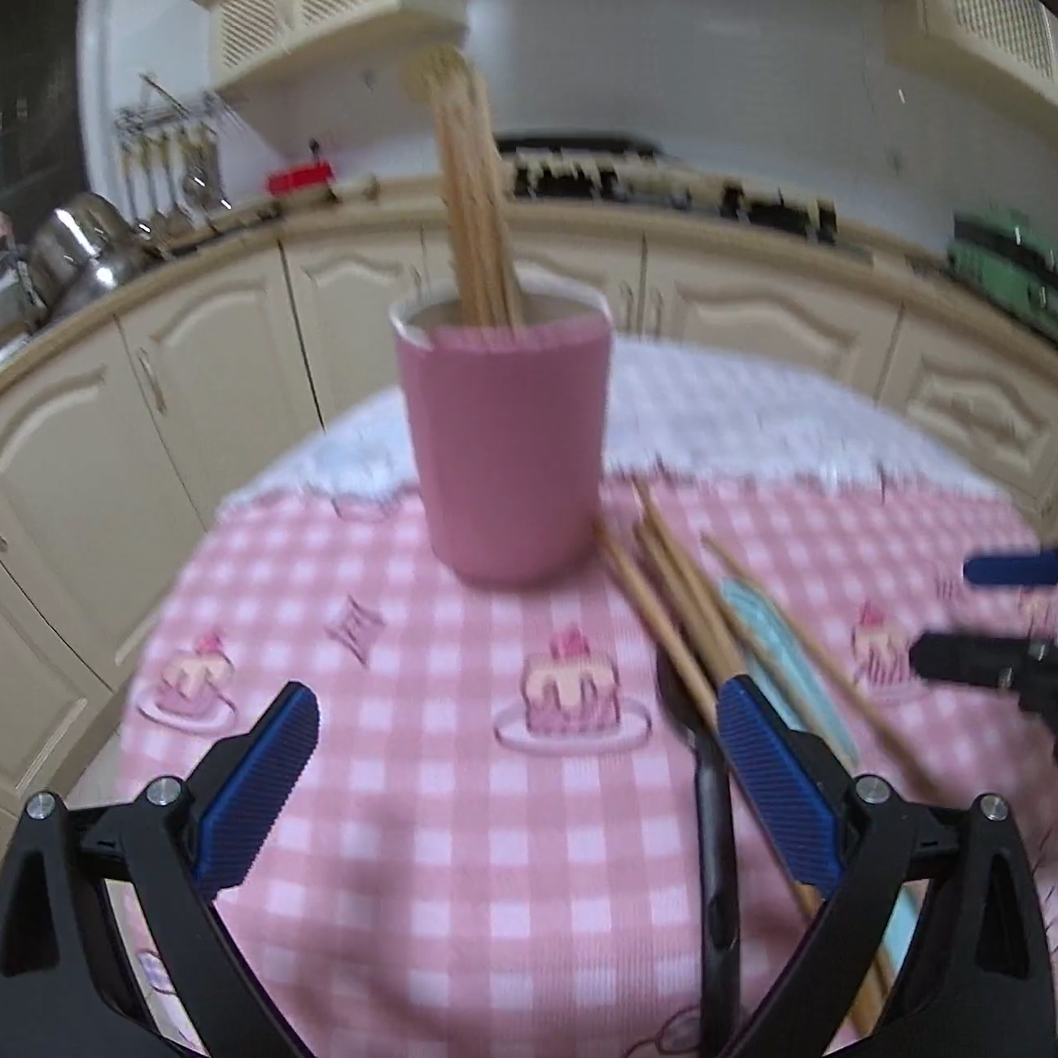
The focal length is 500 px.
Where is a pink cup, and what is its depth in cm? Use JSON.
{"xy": [504, 409], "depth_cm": 15.6}
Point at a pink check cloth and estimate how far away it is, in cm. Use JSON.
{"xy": [472, 880], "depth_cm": 12.8}
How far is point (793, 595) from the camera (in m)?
0.203
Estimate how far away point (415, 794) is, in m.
0.149
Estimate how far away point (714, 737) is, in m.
0.153
